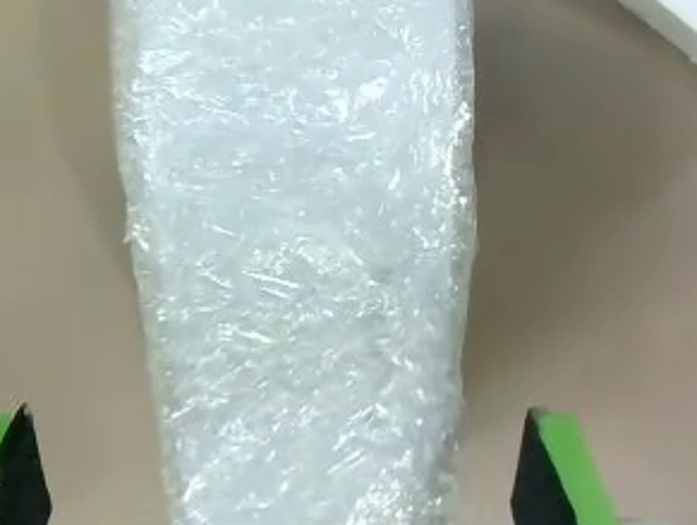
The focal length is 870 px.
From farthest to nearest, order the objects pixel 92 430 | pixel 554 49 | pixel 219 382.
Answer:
pixel 92 430 → pixel 554 49 → pixel 219 382

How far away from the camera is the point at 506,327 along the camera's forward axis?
0.758ft

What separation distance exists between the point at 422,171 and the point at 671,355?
0.14m

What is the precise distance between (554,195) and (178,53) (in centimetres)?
12.5

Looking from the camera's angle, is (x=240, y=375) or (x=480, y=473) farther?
(x=480, y=473)

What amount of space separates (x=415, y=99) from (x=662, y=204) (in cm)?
12.1

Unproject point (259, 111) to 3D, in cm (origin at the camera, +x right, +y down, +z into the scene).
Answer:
(-1.2, -2.1, 12.1)

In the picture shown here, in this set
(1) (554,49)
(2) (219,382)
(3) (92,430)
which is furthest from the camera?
(3) (92,430)

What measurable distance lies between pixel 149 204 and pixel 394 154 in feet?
0.12

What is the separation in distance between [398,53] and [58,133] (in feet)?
0.36

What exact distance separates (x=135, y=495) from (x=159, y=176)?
15.2 cm

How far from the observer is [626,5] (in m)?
0.19

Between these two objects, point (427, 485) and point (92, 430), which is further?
point (92, 430)

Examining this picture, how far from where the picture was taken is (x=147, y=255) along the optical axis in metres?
0.13

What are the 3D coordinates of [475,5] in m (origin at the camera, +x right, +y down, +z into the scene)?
(0.030, -0.058, 0.193)

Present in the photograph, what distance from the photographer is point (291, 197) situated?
12.7 cm

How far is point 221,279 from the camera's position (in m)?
0.13

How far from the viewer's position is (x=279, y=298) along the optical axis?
13.3cm

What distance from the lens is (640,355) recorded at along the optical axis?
23.9cm

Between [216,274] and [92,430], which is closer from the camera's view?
[216,274]

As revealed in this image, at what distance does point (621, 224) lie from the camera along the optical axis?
8.68 inches

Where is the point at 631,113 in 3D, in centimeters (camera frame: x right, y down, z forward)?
(7.1, -3.6, 20.7)

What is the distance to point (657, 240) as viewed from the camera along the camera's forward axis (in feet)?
0.73
